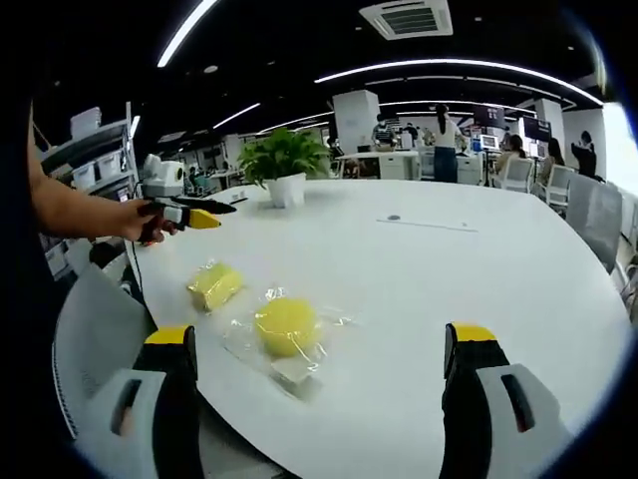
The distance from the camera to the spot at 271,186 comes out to 807 millimeters.
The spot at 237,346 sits 248 millimeters from the camera.
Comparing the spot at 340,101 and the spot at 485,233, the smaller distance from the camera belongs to the spot at 485,233.
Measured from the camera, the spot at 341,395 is 173 millimeters away.
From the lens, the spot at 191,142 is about 5132 millimeters away.
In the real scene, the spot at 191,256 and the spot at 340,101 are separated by 6105 millimeters, point to point.
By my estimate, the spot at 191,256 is 543 millimeters from the camera.
